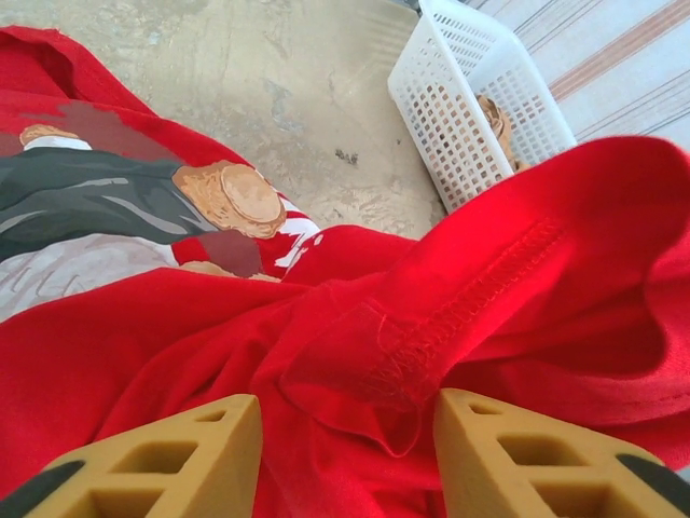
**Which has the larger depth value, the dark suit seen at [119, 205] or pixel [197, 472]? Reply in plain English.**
The dark suit seen at [119, 205] is the more distant one.

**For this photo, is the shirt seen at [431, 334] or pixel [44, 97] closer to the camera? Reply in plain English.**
The shirt seen at [431, 334], it seems.

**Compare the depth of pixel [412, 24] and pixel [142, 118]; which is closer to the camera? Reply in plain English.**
Pretty sure it's pixel [142, 118].

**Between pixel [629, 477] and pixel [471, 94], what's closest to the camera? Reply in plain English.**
Pixel [629, 477] is the nearer one.

